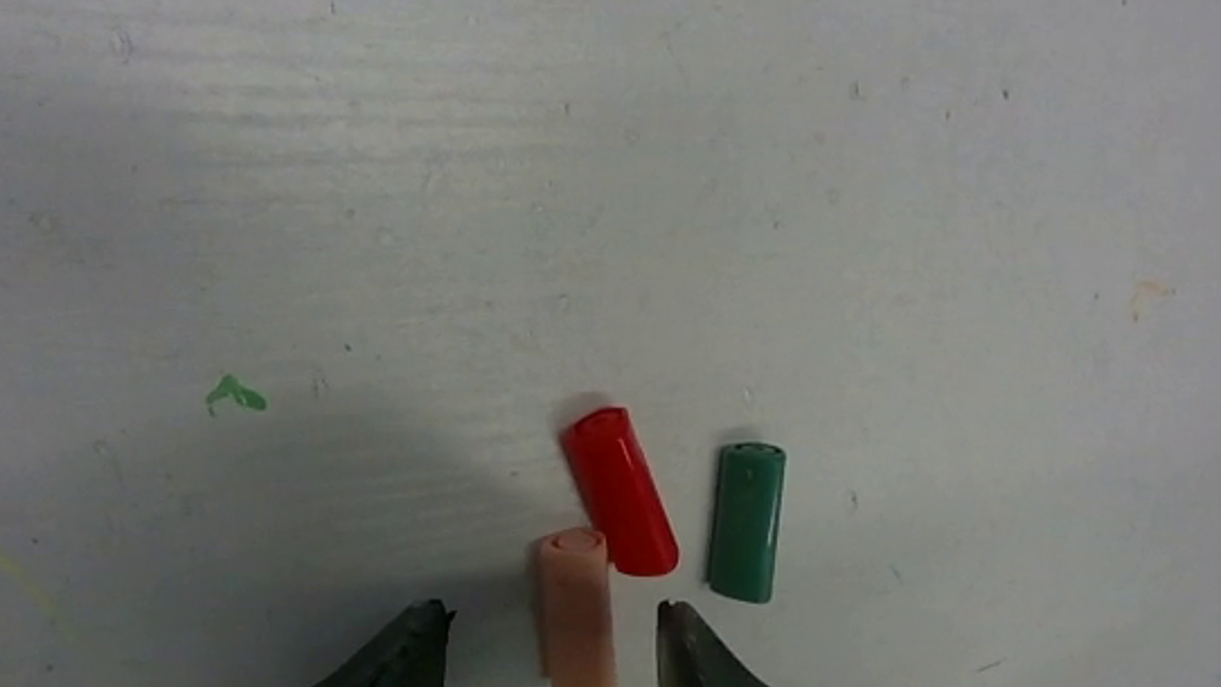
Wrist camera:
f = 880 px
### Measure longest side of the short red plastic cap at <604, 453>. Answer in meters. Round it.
It comes to about 0.03 m.

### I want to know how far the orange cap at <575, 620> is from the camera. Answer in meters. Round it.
0.16 m from the camera.

